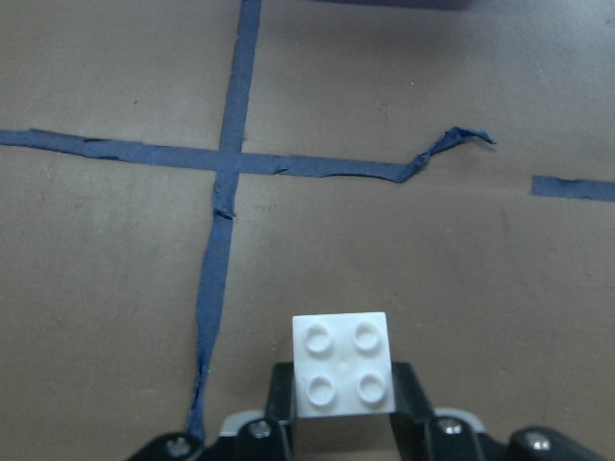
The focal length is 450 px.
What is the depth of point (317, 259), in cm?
18.1
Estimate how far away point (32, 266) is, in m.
0.17
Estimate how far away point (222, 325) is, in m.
0.17
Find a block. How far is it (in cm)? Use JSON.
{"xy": [340, 350], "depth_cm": 14.6}
